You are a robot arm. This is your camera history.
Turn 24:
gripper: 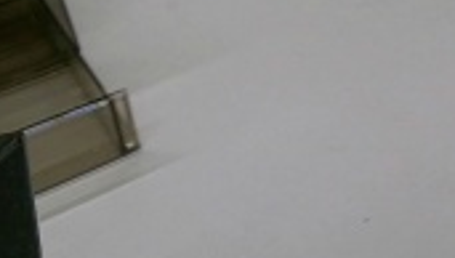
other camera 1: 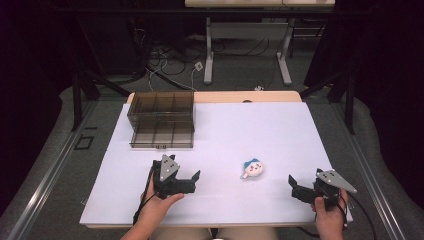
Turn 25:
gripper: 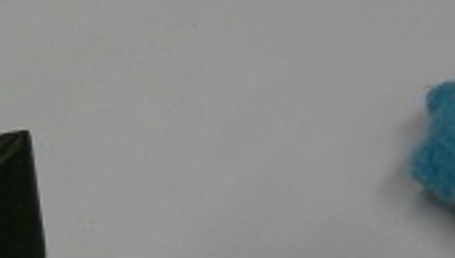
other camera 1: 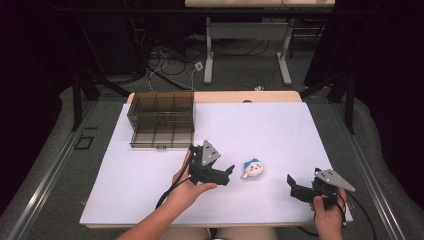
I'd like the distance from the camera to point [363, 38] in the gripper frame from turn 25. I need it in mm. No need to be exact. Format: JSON {"value_mm": 288}
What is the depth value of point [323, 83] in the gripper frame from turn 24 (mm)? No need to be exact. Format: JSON {"value_mm": 244}
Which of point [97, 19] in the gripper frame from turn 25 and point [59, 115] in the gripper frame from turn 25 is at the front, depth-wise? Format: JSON {"value": "point [59, 115] in the gripper frame from turn 25"}
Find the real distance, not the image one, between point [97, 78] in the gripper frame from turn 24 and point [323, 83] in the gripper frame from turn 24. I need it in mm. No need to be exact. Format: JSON {"value_mm": 94}
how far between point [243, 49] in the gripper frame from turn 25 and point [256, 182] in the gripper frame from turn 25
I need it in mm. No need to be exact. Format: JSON {"value_mm": 85}
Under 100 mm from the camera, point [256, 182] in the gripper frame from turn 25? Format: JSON {"value": false}
